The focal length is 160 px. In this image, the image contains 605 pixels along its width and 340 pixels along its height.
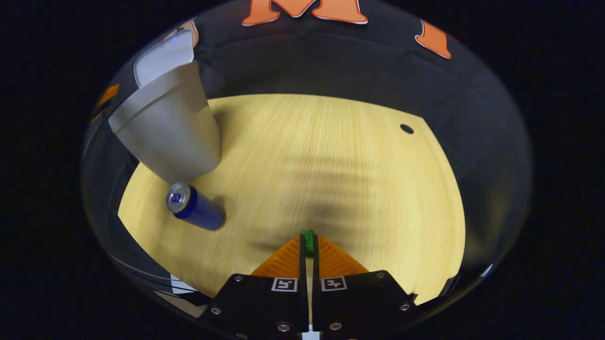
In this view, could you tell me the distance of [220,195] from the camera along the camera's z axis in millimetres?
288

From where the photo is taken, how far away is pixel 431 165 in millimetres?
302

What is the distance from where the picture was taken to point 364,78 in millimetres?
385

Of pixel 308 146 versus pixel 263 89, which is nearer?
pixel 308 146

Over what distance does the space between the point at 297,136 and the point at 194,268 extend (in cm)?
43.2

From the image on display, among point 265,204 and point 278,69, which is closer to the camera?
point 265,204

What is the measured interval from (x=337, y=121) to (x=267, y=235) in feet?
1.230

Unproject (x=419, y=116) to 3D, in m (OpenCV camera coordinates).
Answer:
(0.484, -0.270, 0.446)

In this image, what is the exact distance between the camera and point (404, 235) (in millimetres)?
220

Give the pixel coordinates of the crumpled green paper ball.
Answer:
(308, 240)

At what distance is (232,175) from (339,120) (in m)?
0.334

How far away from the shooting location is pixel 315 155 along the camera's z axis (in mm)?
333

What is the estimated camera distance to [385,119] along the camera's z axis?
0.410 m

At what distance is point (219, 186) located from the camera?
30.1 centimetres

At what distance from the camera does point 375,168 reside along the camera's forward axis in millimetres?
307

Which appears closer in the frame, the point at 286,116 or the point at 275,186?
the point at 275,186

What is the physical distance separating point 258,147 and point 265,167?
7.6cm

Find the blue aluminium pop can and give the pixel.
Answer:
(196,213)

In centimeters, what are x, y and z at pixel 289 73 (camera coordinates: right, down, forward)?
(-4.9, -40.5, 42.7)
